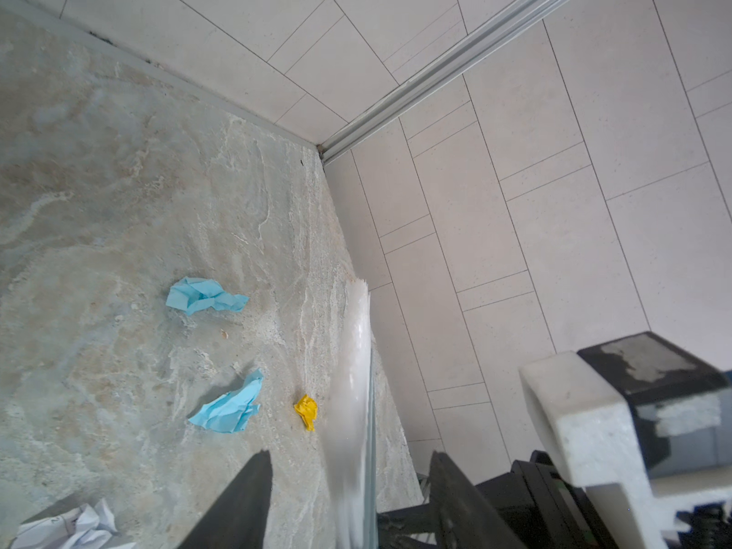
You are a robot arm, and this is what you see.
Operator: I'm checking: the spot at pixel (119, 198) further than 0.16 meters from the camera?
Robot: yes
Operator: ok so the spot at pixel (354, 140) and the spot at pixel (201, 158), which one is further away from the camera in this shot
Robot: spot at pixel (354, 140)
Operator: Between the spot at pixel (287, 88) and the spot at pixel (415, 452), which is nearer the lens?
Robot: spot at pixel (287, 88)
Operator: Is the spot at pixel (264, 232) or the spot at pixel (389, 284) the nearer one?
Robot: spot at pixel (264, 232)
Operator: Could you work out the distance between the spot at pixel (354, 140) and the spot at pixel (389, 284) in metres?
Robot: 0.320
